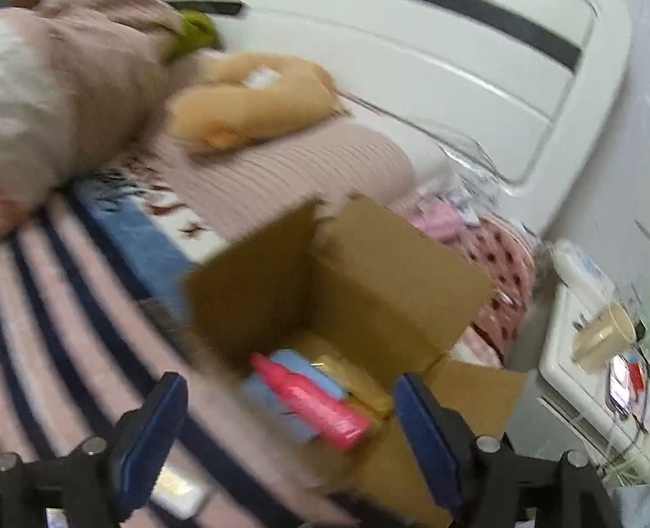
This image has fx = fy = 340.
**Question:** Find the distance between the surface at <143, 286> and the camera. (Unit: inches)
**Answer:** 14.8 inches.

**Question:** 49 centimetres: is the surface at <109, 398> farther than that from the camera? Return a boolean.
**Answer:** False

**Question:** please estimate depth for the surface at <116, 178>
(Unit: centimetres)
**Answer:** 51.8 centimetres.

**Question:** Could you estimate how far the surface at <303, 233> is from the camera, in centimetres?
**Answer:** 26.9 centimetres.

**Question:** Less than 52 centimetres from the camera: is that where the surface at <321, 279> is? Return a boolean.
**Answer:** True

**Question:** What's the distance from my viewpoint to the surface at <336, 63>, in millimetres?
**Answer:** 680 millimetres.

